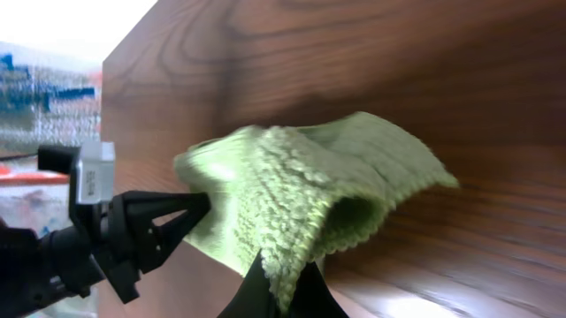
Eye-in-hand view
In this image, the depth of the spot at pixel (289,207) is roughly 97mm.
The picture puts the spot at pixel (341,49) at a depth of 177mm.
From the viewpoint of this photo, the spot at pixel (549,62) is 105mm away.
